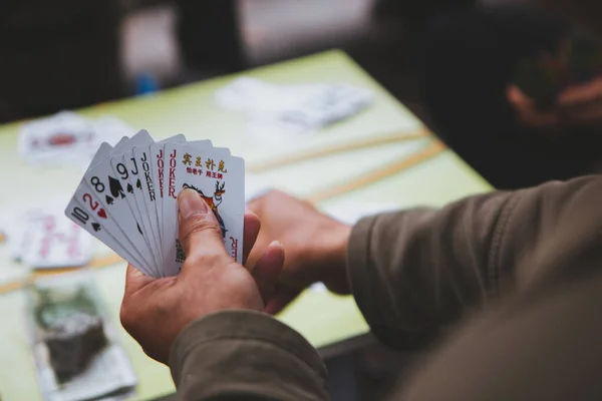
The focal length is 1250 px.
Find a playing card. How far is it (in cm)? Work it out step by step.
Location: (134, 188)
Edges: (127, 142), (158, 271)
Span in pixels = √((158 − 127)² + (271 − 142)²) = 133 px
Real span ≈ 8.8 cm
Depth = focal length × real span / span in pixels = 1250 × 8.8 / 133 = 82.7 cm
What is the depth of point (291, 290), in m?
1.000
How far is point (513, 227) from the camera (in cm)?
86.6
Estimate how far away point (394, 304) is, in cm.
92.5
